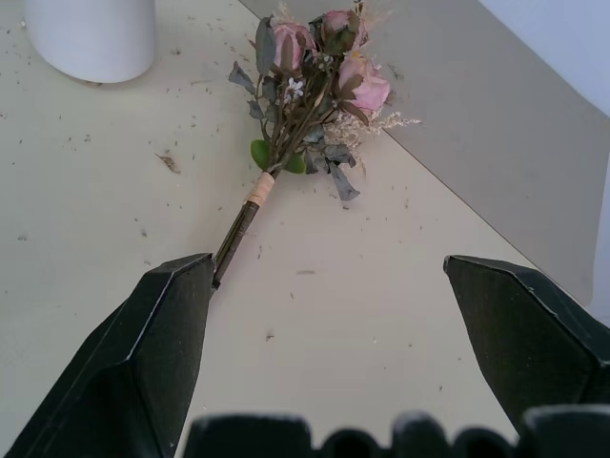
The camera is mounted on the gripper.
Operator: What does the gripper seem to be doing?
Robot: Possibly reaching to pick up a small bouquet
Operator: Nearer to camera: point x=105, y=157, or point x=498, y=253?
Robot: point x=105, y=157
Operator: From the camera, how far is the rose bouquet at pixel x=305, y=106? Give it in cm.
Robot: 28.0
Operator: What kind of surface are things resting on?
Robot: They are on a pale, flat surface scattered with small dry bits of debris.
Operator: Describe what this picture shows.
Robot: Two dark gripper fingers are open above a pale surface where a small bunch of pink roses with greenery lies near a white, rounded object that is partly out of view.
